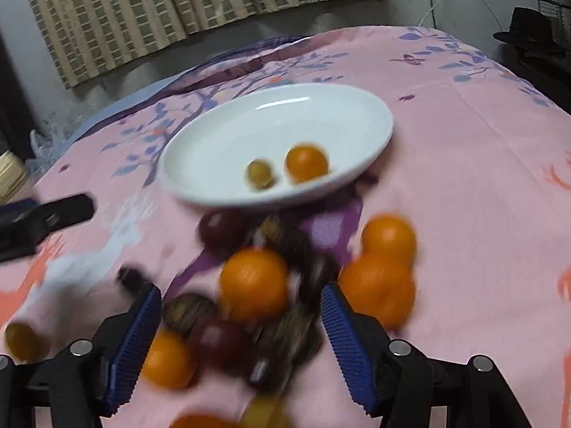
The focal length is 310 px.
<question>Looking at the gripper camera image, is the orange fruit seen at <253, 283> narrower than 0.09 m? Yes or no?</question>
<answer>yes</answer>
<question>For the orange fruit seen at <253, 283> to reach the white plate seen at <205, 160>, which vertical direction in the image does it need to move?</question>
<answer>up</answer>
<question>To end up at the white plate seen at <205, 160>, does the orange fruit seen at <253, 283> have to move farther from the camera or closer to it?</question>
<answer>farther</answer>
